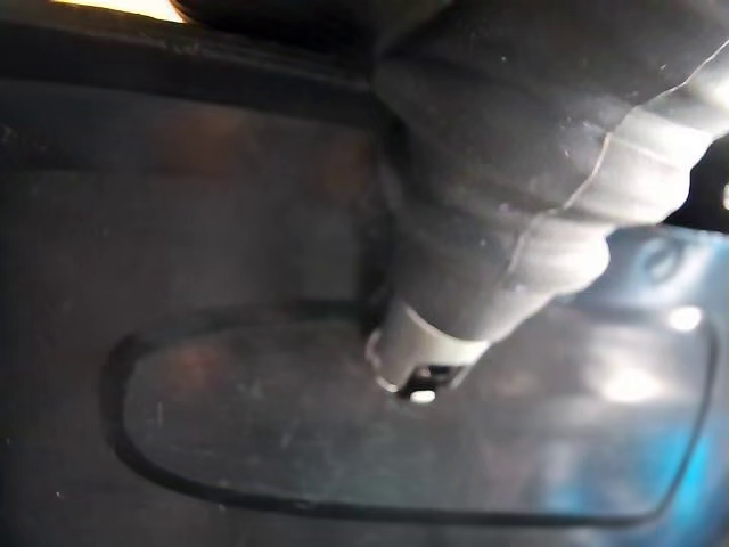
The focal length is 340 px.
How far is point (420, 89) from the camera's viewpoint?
6.7 cm

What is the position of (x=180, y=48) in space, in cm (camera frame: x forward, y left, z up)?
(9.5, 5.4, 6.5)

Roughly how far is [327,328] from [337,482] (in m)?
0.070

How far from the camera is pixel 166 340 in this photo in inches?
4.93

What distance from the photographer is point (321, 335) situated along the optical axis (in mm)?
131

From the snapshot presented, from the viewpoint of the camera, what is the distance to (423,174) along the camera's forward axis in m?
0.076

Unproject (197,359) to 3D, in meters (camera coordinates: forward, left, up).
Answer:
(0.128, 0.065, -0.028)

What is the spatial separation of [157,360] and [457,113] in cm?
12.8

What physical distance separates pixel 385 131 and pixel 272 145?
0.132 ft

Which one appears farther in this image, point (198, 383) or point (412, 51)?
point (198, 383)

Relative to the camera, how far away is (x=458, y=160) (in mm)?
70

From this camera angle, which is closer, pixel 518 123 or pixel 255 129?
pixel 518 123

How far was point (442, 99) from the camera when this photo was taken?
0.216 ft

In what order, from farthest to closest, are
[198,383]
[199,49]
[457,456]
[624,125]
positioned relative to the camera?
1. [457,456]
2. [198,383]
3. [199,49]
4. [624,125]

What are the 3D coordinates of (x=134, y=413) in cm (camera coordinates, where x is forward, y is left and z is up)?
(12.9, 8.9, -4.8)

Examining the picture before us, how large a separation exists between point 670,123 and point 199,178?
4.74 inches

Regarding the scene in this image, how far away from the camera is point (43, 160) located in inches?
4.03

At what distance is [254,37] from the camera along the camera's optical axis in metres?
0.106

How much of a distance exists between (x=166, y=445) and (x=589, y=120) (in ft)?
0.540

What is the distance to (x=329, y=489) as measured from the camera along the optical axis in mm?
148

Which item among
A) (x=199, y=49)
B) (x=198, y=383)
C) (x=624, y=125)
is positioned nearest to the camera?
(x=624, y=125)

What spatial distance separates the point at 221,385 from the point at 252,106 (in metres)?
0.099

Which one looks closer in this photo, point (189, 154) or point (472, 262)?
point (472, 262)
